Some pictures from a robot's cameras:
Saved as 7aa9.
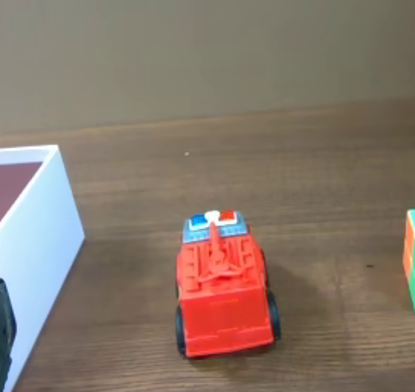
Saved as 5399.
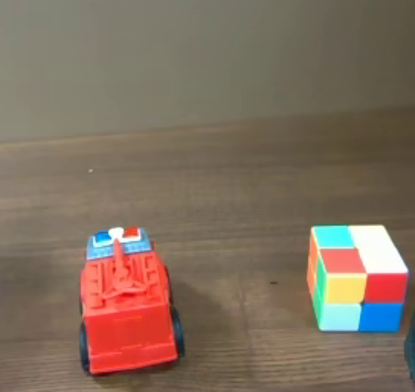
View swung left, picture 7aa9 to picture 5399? no
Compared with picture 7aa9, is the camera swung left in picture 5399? no
